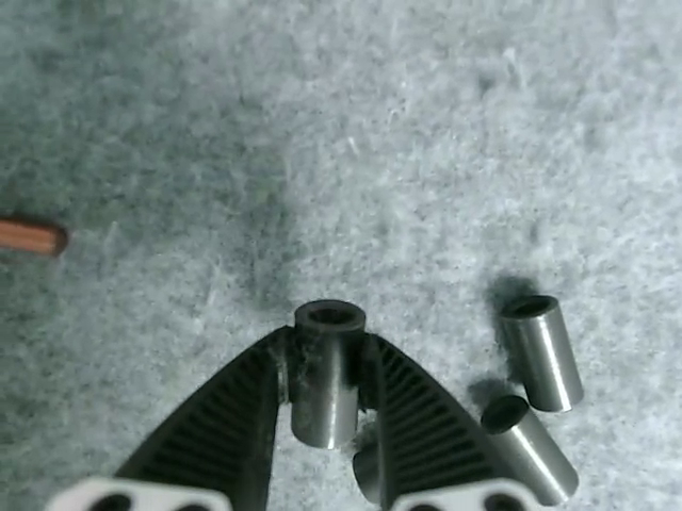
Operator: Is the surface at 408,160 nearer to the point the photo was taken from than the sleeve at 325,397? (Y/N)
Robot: N.
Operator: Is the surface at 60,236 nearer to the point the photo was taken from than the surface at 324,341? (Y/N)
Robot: N.
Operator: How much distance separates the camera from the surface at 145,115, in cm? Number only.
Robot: 15.4
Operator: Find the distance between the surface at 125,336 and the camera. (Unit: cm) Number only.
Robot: 16.9
